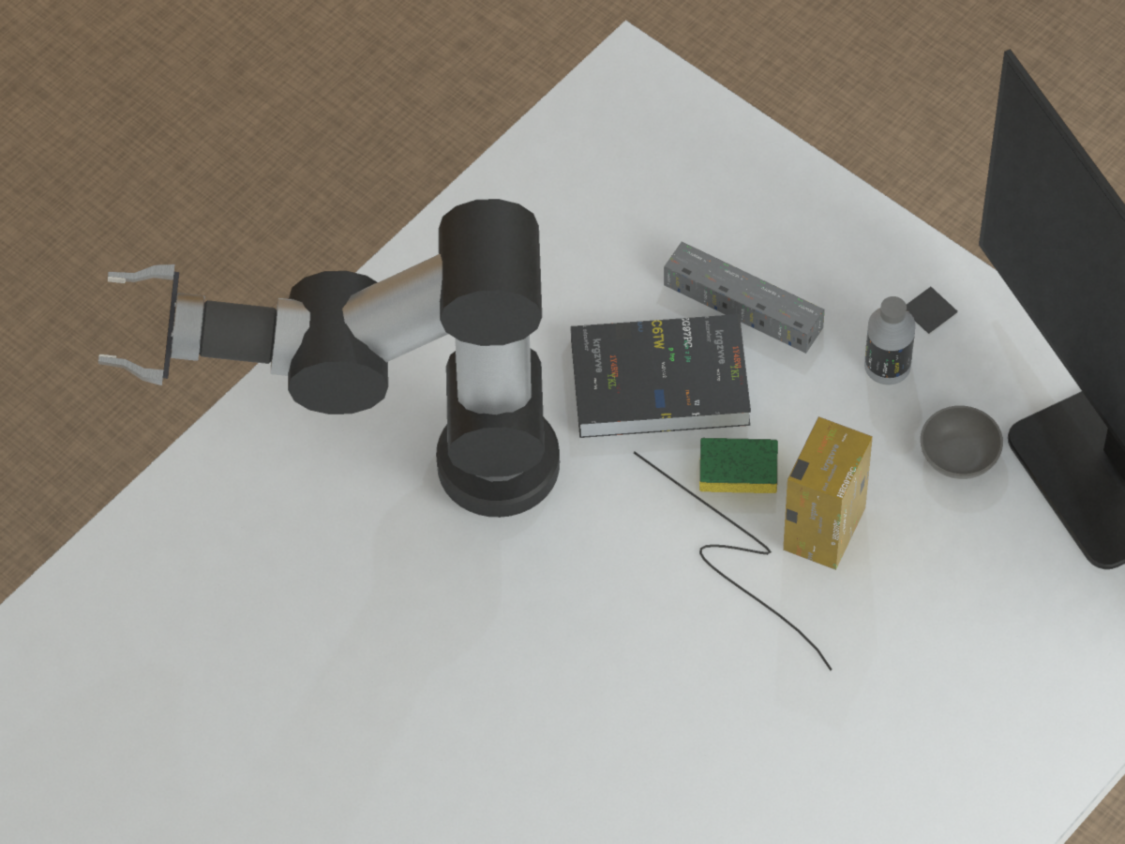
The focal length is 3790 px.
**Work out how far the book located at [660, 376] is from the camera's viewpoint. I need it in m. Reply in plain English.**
Roughly 4.45 metres from the viewpoint.

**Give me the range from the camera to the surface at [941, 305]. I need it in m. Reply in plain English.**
I'd say 4.53 metres.

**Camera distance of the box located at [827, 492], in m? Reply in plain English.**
4.21 metres, roughly.

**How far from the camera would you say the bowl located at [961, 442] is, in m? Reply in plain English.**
Its depth is about 4.43 metres.

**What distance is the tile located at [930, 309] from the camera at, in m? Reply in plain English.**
4.53 metres or so.

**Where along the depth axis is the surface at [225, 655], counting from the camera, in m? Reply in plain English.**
4.30 metres.

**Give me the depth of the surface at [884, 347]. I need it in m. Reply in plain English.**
I'd say 4.41 metres.

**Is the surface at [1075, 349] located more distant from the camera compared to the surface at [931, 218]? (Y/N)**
N

